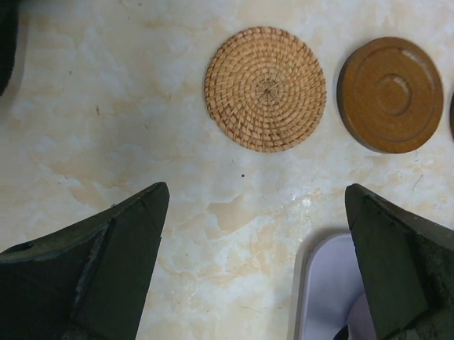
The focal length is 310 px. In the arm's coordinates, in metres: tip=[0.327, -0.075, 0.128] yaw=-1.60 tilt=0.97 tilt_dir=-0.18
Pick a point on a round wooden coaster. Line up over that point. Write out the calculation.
Round wooden coaster: at (389, 81)
Going straight down, the gripper lands at: (230, 186)
Error right in the picture: about 0.147 m
Error up in the picture: about 0.096 m
Picture right, in the arm's axes = (cos(yaw), sin(yaw)) = (cos(-1.60), sin(-1.60)) = (-0.029, -1.000)
Picture up, in the arm's axes = (-sin(yaw), cos(yaw)) = (1.000, -0.029)
Move = error right * picture right + error up * picture up = 0.147 * (-0.029, -1.000) + 0.096 * (1.000, -0.029) = (0.092, -0.150) m
New position = tip + move = (0.327, -0.075) + (0.092, -0.150) = (0.419, -0.225) m
Distance to move = sqrt(0.092^2 + (-0.150)^2) = 0.176 m
Already lined up (within 0.02 m)? 0.176 >= 0.02, so no
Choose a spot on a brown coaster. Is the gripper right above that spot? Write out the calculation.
Brown coaster: at (265, 83)
Going straight down, the gripper lands at: (230, 186)
Error right in the picture: about 0.028 m
Error up in the picture: about 0.087 m
Picture right, in the arm's axes = (cos(yaw), sin(yaw)) = (cos(-1.60), sin(-1.60)) = (-0.029, -1.000)
Picture up, in the arm's axes = (-sin(yaw), cos(yaw)) = (1.000, -0.029)
Move = error right * picture right + error up * picture up = 0.028 * (-0.029, -1.000) + 0.087 * (1.000, -0.029) = (0.086, -0.031) m
New position = tip + move = (0.327, -0.075) + (0.086, -0.031) = (0.413, -0.106) m
Distance to move = sqrt(0.086^2 + (-0.031)^2) = 0.091 m
Lined up (within 0.02 m)? 0.091 >= 0.02, so no
